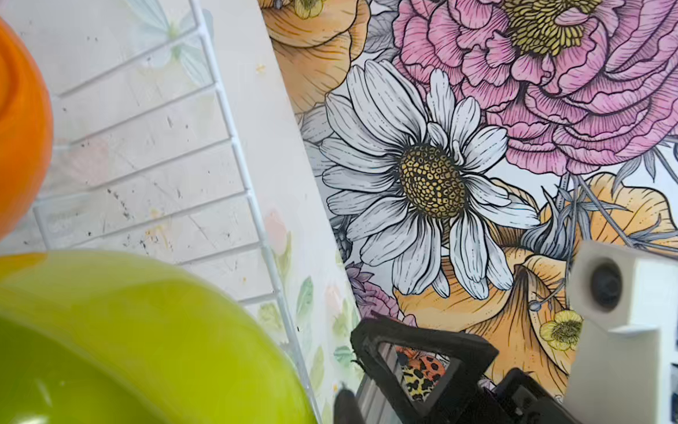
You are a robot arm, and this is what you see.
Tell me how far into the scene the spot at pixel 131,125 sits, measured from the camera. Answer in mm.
Approximately 271 mm.
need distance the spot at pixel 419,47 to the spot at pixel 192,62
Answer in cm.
That's roughly 28.4 cm.
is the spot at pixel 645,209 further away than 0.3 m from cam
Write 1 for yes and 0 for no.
1
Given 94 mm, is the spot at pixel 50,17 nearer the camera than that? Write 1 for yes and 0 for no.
0
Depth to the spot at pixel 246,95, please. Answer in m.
0.405 m, roughly.
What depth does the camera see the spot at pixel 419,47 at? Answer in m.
I'd estimate 0.487 m.
